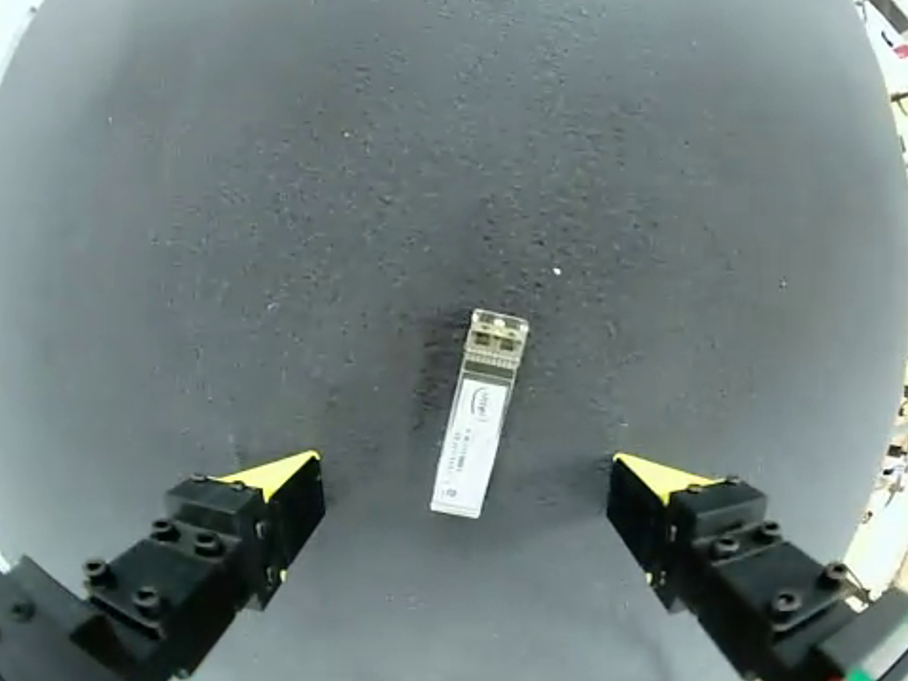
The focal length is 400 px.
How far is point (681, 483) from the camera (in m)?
0.077
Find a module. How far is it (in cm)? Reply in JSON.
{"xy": [479, 413], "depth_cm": 9.5}
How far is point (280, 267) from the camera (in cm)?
10.3
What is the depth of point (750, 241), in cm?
10.2
